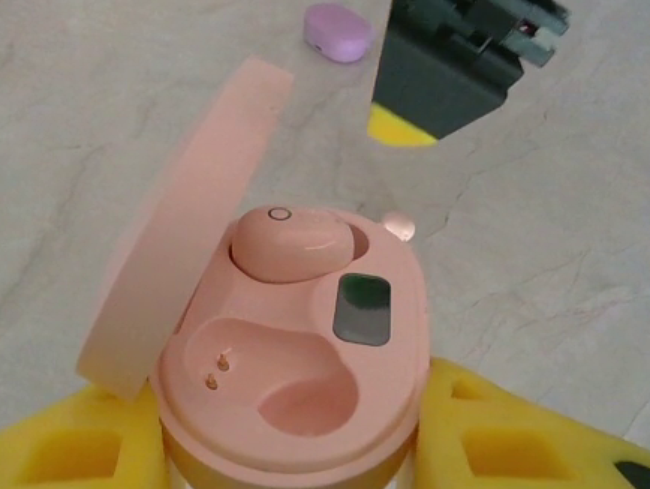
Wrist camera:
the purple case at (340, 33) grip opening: 5.8 cm
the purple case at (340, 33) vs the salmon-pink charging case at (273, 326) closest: the salmon-pink charging case
